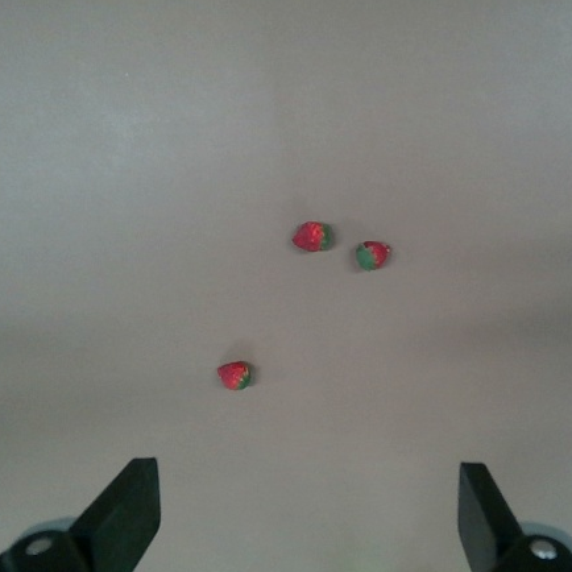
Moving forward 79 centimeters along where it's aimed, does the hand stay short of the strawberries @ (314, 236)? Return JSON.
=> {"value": false}
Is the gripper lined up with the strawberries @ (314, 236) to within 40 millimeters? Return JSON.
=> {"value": false}
